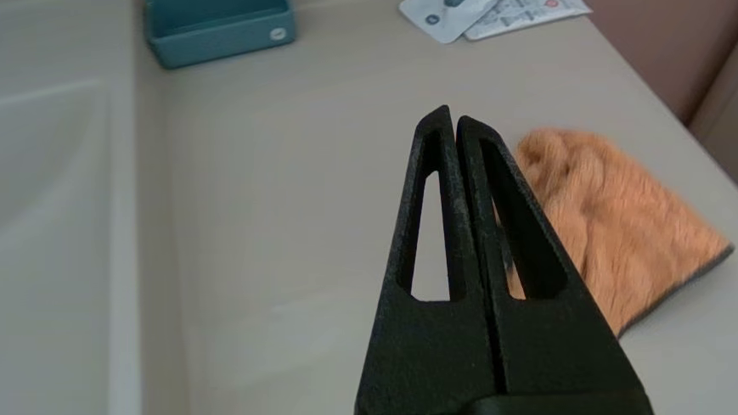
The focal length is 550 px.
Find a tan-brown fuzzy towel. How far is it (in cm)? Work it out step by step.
Location: (641, 243)
Endpoints: (555, 130), (674, 290)
Span in pixels = sqrt((674 - 555)^2 + (290 - 130)^2) = 199 px
Physical span: about 11.6 cm
Depth = focal length * physical span / span in pixels = 550 * 11.6 / 199 = 32.1 cm
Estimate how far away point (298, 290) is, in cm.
33.5
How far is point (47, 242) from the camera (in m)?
0.38
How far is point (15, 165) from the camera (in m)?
0.36
